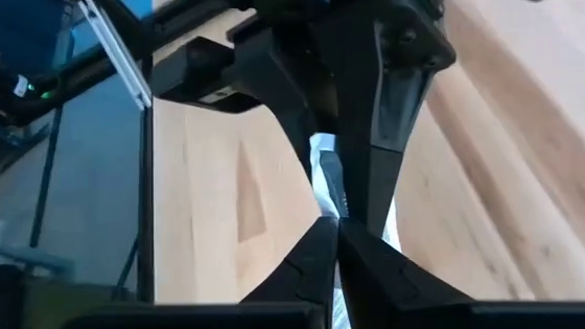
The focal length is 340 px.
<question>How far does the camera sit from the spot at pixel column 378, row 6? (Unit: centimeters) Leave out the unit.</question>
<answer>10.7</answer>
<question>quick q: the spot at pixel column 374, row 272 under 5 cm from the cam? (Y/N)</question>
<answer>N</answer>
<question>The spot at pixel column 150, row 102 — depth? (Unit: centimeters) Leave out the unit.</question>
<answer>47.7</answer>
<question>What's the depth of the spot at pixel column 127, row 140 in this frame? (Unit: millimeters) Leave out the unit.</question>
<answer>463</answer>
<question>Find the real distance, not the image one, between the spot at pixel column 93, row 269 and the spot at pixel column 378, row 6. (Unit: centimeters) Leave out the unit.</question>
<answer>41.1</answer>
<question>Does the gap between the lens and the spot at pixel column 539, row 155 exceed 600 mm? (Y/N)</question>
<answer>N</answer>
